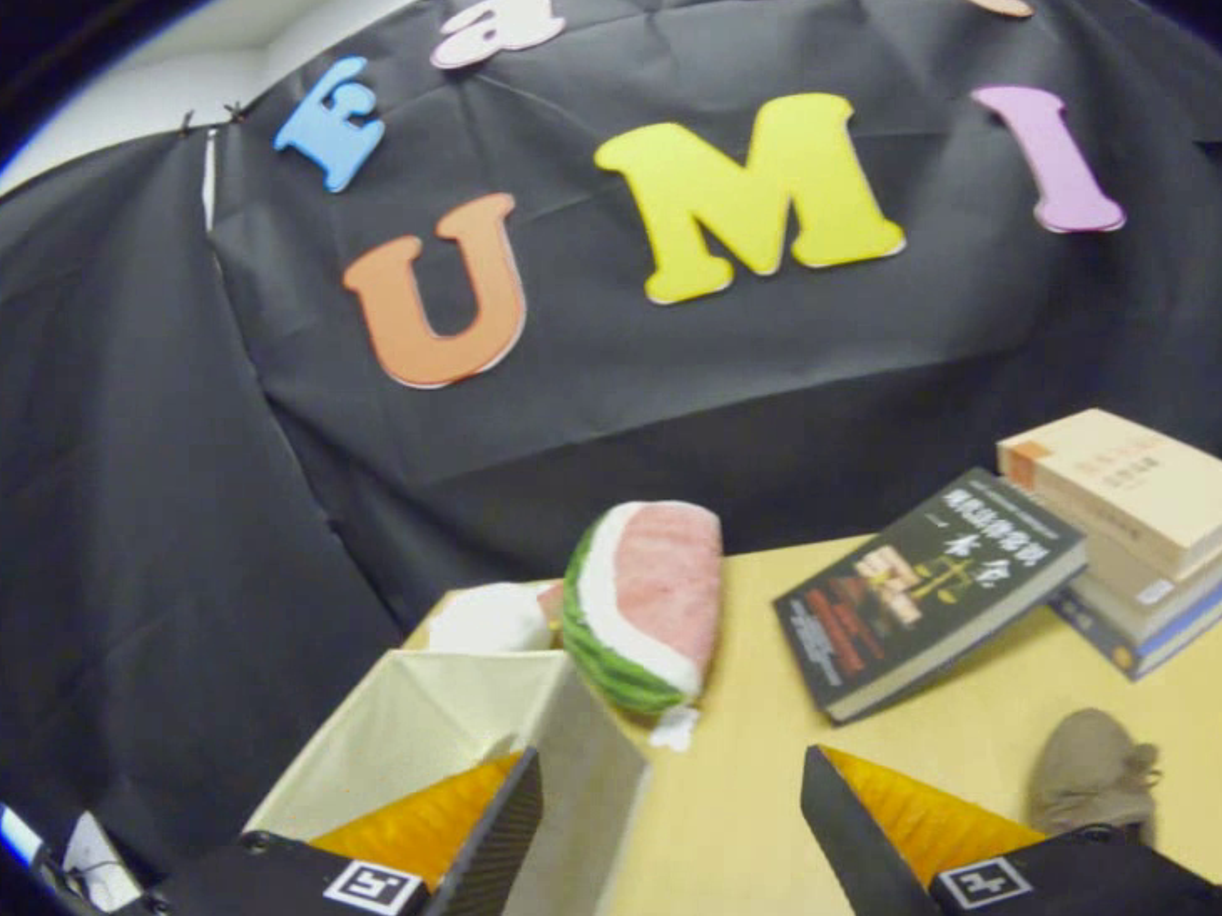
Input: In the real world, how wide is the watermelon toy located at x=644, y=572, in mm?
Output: 143 millimetres.
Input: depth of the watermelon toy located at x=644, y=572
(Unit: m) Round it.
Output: 0.49 metres.
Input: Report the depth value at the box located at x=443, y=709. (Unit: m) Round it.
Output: 0.41 metres.
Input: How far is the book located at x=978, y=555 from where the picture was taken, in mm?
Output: 412 millimetres.
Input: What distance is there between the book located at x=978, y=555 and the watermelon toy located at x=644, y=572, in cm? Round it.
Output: 30 centimetres.
